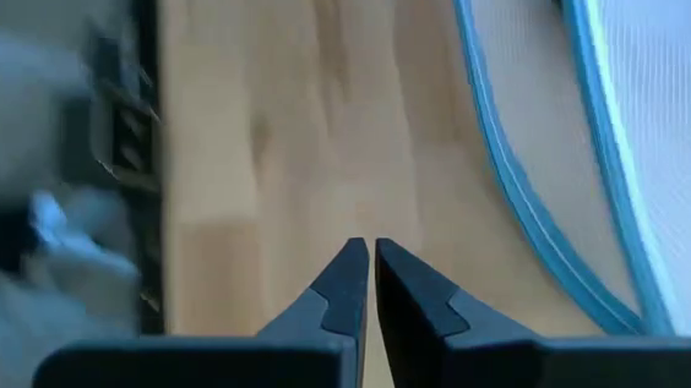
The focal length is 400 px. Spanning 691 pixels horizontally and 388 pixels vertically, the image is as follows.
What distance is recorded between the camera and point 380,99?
0.709 ft

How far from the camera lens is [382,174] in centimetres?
20.9

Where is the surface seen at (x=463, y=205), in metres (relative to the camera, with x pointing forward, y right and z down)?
(0.203, 0.060, 0.006)

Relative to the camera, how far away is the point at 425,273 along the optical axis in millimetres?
82

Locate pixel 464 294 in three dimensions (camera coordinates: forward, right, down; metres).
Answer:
(0.074, 0.022, 0.018)

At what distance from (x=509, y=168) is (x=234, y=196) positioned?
145 mm

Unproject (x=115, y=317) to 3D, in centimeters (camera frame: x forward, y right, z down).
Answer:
(21.2, -12.5, 6.7)

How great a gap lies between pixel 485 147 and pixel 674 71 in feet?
0.332

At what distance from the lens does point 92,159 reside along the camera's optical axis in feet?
0.566

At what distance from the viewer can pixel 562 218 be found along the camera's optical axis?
0.197 meters

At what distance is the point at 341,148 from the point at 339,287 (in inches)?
5.75

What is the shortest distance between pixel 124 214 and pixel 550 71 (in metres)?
0.244

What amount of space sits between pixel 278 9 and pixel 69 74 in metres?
0.117

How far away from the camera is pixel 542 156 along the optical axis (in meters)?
0.202

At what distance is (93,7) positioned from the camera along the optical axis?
245 millimetres

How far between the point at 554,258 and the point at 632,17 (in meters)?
0.134

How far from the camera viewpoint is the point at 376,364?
0.195 m

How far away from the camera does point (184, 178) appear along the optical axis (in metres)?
0.221
